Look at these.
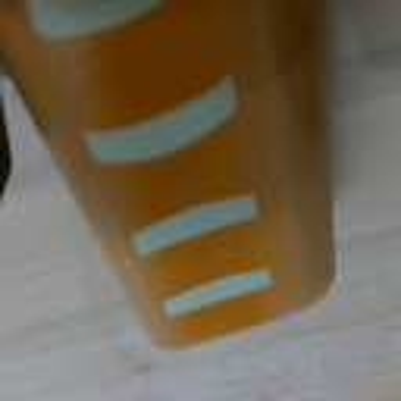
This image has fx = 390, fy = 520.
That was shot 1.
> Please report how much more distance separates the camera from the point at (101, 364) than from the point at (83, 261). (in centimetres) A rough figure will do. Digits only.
3
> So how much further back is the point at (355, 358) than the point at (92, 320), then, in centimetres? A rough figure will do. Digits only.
2
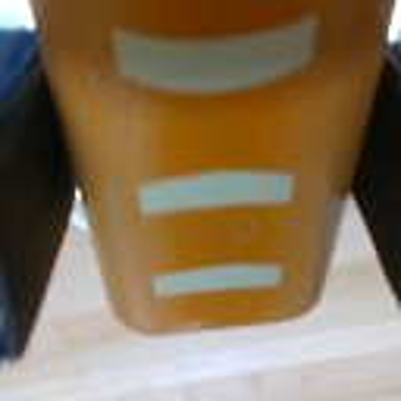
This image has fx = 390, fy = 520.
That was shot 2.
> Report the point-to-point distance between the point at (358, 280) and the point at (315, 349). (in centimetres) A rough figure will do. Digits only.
8
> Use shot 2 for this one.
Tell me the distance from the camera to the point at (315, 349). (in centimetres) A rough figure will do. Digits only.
40
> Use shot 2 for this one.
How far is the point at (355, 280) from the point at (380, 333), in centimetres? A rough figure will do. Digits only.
6
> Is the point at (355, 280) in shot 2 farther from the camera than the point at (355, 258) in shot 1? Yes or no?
yes
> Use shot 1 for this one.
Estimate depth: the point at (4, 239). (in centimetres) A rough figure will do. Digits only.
10
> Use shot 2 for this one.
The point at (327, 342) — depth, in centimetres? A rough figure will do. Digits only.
39
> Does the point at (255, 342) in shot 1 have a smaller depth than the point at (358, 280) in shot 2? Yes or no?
yes
